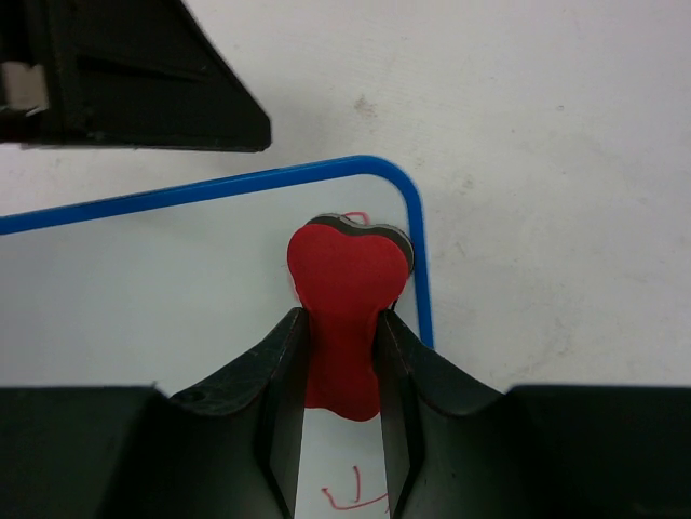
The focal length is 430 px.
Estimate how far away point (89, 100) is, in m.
0.120
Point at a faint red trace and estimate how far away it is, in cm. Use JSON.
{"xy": [354, 217], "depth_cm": 14.7}
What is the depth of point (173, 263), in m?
0.149
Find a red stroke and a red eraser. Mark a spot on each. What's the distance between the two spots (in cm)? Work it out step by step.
Red stroke: pixel (358, 483), depth ≈ 20.3 cm
Red eraser: pixel (346, 270), depth ≈ 13.2 cm
Difference across the image ≈ 10.5 cm
Depth difference = 20.3 - 13.2 = 7.1 cm
Total distance = sqrt(difference across the image^2 + depth difference^2) = sqrt(10.5^2 + 7.1^2) = 12.7 cm
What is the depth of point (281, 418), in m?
0.090
